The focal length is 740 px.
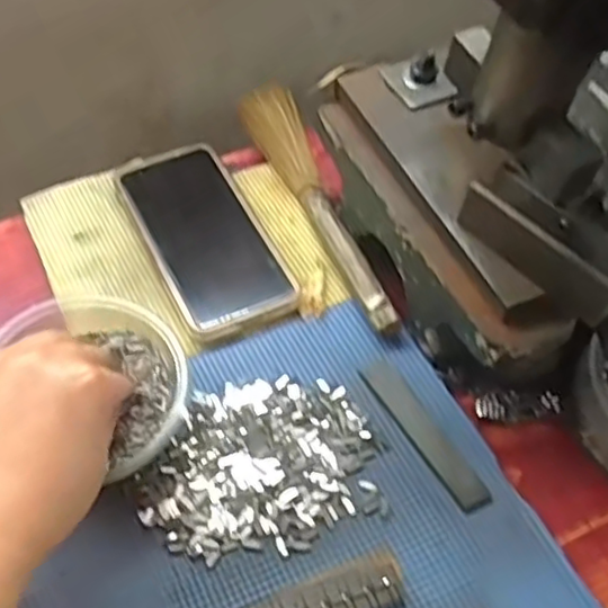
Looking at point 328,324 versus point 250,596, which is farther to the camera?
point 328,324

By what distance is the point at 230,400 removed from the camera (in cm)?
42.7

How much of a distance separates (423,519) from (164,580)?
142 mm

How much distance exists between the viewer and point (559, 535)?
1.358 ft

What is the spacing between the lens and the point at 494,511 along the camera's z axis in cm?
40.6

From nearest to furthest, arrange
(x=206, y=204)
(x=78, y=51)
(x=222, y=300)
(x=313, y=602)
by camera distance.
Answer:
(x=313, y=602), (x=222, y=300), (x=206, y=204), (x=78, y=51)

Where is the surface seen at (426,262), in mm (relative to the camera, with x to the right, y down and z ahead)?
(67, -22, 428)

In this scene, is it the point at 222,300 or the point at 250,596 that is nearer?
the point at 250,596

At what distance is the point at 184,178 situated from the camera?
0.521 meters

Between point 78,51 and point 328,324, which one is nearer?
point 328,324

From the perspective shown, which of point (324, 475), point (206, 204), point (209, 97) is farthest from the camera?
point (209, 97)

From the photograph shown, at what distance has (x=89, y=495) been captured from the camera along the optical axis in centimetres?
30.7

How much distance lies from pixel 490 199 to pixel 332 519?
0.186m

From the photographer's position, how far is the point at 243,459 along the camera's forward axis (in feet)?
1.309

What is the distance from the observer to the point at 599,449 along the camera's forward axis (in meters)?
0.435

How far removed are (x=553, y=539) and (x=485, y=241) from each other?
16.1cm

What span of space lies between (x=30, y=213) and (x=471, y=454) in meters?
0.334

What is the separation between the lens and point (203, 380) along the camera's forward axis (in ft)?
1.432

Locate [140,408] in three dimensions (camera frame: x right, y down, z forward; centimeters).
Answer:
(-9.1, 5.8, 39.6)

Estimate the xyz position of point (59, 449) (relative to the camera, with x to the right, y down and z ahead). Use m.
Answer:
(-0.103, 0.062, 0.295)

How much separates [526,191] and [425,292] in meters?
0.075

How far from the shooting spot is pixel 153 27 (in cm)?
63.1

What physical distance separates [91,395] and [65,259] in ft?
0.665
